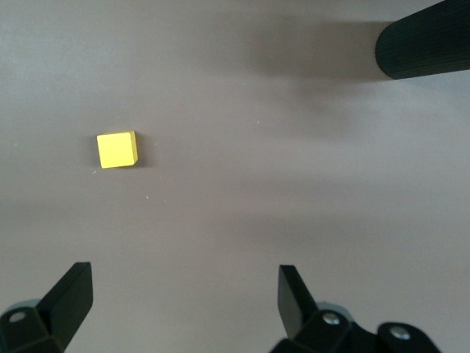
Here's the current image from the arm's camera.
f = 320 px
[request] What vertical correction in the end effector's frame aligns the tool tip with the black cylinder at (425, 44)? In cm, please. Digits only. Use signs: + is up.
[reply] 17.5
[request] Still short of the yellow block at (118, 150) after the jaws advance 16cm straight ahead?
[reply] yes
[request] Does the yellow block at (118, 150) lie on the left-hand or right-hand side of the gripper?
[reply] left
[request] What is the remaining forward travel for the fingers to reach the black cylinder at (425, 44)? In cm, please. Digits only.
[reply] 25.8
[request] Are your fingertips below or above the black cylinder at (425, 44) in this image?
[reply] below
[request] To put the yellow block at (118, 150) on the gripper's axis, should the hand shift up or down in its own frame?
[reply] up
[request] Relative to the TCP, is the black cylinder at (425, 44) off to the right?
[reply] yes
